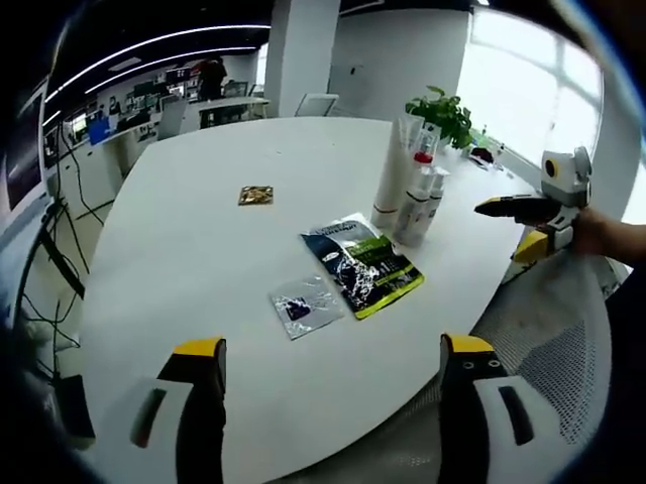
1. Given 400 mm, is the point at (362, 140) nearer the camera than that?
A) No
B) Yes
A) No
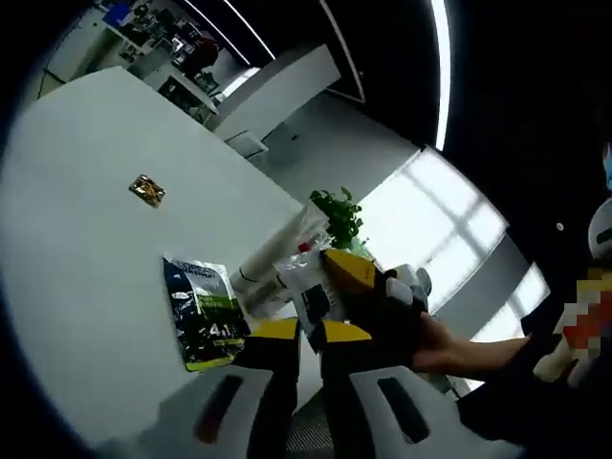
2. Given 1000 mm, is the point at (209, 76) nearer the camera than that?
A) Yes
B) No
B) No
